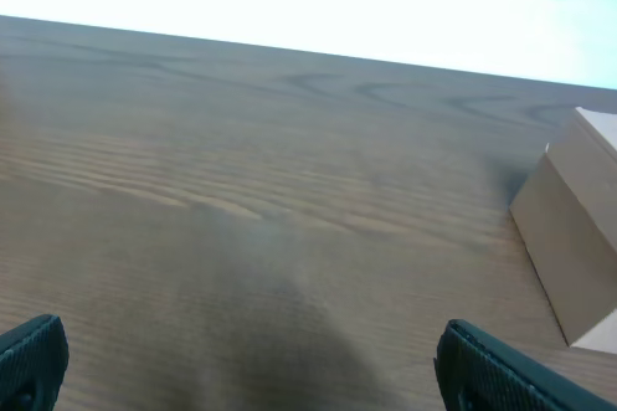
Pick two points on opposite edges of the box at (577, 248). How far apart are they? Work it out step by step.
Physical size: about 15.9 cm
Endpoints: (577, 109), (577, 345)
Size in pixels = 345 - 109 = 236 px
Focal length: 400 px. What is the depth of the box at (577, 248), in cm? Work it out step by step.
Distance from the camera = focal length * physical size / size in pixels = 400 * 15.9 / 236 = 26.9 cm
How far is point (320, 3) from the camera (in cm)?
53.7
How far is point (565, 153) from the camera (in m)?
0.28
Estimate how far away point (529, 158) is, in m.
0.41
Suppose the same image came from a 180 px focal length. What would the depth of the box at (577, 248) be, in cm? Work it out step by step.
Distance from the camera = focal length * physical size / size in pixels = 180 * 15.9 / 236 = 12.1 cm
